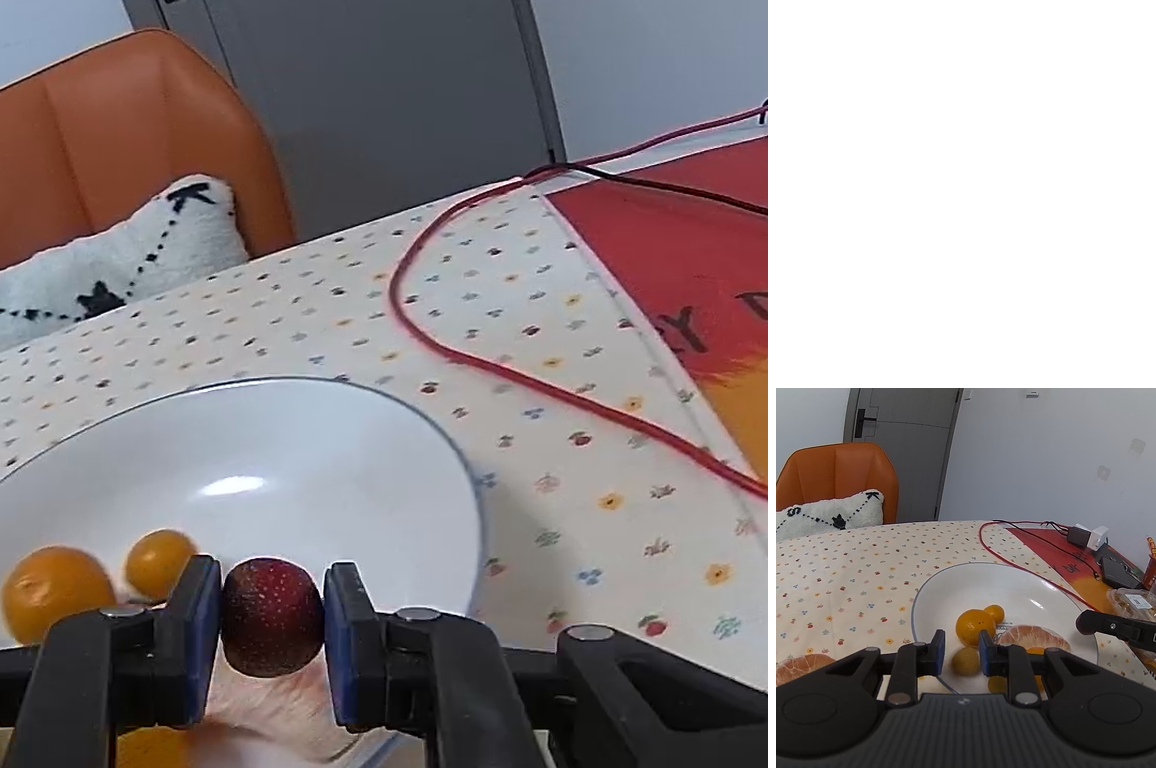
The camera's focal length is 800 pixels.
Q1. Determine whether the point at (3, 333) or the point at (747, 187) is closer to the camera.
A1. The point at (747, 187)

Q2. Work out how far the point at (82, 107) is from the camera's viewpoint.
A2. 86.7cm

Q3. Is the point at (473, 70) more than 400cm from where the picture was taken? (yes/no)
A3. No

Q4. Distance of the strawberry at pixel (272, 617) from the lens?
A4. 12.4cm

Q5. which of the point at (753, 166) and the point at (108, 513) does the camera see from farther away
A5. The point at (753, 166)

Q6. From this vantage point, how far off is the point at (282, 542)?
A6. 26.6cm

